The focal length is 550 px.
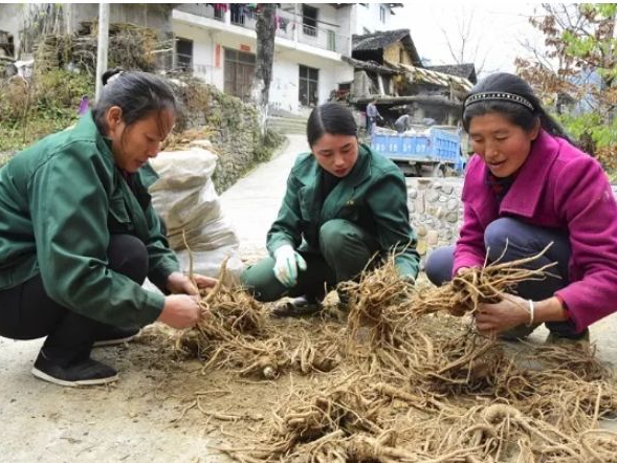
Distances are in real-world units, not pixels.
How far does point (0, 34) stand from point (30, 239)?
13.7 metres

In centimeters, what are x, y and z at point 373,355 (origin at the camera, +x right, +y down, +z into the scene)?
(21, 40, 177)

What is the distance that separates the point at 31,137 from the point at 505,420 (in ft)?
25.4

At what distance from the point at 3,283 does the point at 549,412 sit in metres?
1.56

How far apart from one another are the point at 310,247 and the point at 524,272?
3.88ft

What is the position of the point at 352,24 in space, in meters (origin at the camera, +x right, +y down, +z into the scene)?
(1.85, -8.70, 23.06)

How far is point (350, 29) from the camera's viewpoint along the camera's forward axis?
22791 millimetres

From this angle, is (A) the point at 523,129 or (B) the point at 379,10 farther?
(B) the point at 379,10

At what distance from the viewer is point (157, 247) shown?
1.97 meters

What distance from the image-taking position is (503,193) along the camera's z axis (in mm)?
1843

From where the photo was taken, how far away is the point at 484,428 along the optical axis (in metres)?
1.29

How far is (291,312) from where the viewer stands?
8.37 feet

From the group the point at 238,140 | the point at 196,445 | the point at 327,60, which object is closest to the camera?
the point at 196,445

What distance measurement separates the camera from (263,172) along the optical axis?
1177 cm

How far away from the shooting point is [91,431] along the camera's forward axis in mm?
1400

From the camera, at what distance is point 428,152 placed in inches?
437

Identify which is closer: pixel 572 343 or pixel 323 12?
pixel 572 343

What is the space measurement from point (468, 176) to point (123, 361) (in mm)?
1374

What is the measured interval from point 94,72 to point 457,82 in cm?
1817

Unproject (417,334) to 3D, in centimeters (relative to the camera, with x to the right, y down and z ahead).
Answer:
(36, 35, 184)

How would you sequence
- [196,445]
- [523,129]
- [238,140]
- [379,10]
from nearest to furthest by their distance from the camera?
1. [196,445]
2. [523,129]
3. [238,140]
4. [379,10]

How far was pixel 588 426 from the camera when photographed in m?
1.36

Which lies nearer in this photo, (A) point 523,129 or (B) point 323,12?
(A) point 523,129
